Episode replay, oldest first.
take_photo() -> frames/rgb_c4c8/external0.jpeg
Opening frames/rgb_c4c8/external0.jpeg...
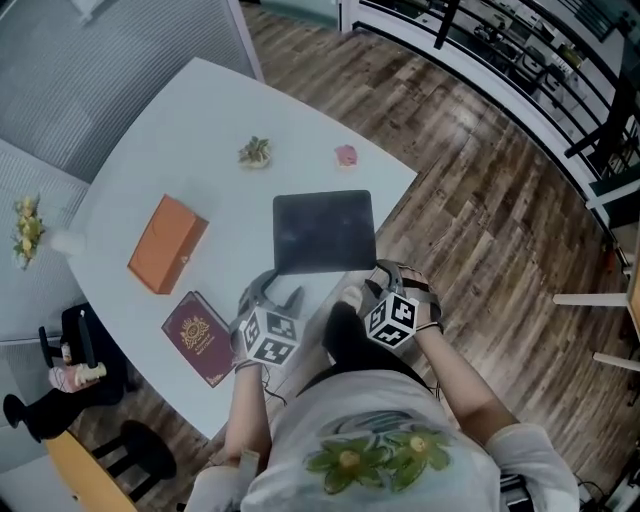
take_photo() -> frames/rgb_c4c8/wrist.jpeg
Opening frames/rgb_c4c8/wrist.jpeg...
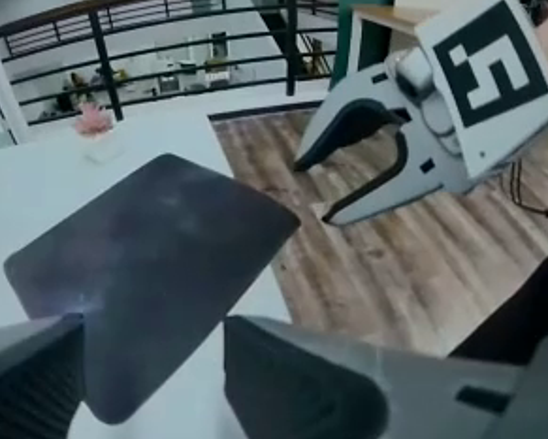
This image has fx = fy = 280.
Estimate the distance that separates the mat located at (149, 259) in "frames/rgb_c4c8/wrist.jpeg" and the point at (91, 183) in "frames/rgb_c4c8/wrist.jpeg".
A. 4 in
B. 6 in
B
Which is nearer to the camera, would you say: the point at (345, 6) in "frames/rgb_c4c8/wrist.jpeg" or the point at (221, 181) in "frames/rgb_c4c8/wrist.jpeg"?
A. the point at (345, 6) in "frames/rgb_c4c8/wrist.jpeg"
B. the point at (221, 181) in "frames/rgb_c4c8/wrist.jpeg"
B
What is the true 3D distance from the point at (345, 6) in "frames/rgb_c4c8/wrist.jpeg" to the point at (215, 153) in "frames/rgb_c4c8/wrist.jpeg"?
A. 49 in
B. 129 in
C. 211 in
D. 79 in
D
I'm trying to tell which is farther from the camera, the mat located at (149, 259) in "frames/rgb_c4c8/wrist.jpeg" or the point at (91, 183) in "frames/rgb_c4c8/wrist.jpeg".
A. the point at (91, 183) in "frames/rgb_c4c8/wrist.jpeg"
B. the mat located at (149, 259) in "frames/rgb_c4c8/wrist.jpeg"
A
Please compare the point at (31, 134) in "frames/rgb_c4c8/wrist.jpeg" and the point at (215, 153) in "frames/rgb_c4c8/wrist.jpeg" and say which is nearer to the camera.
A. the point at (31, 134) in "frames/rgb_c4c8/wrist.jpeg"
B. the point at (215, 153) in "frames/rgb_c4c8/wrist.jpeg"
B
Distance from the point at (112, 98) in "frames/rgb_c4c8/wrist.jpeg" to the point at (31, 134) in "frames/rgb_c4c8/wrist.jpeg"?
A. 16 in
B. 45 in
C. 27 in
C
